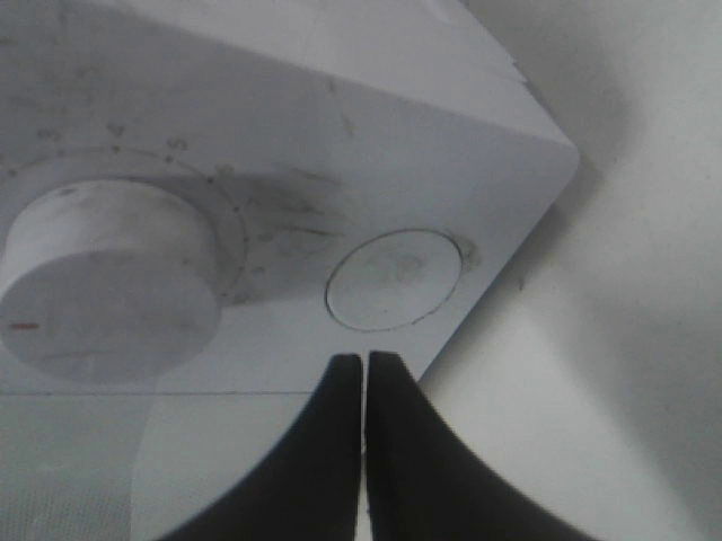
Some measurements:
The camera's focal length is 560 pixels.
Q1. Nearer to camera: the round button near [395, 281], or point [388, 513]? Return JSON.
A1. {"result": "point [388, 513]"}

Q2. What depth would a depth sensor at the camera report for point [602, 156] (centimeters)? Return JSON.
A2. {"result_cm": 14.8}

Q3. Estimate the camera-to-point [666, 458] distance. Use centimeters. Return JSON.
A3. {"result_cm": 12.2}

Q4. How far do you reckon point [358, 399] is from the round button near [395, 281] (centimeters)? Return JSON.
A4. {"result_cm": 4.7}

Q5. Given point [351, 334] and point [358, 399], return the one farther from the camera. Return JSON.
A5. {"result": "point [351, 334]"}

